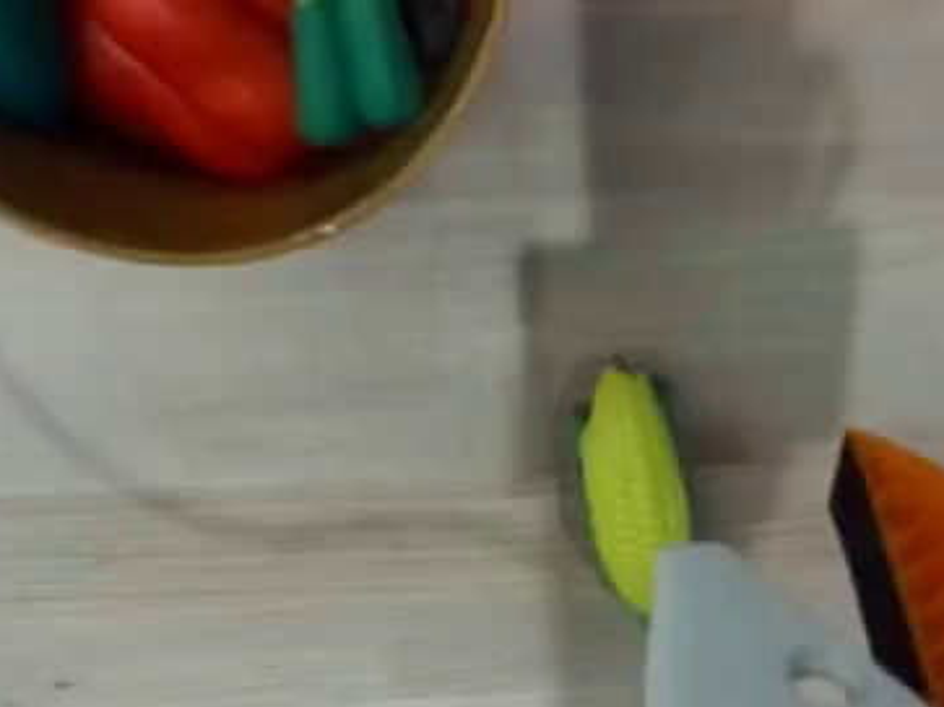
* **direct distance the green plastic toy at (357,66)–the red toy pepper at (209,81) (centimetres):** 3.6
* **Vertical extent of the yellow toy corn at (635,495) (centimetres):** 3.3
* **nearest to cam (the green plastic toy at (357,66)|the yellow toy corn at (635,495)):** green plastic toy
